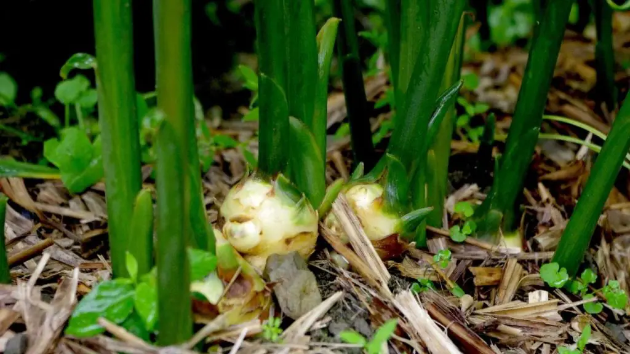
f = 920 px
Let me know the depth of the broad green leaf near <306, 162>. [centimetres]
33 centimetres
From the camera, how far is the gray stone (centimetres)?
32 centimetres
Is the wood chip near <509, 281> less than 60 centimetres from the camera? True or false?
true
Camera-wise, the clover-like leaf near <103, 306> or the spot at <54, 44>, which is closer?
the clover-like leaf near <103, 306>
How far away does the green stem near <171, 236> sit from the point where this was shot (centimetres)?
27 centimetres
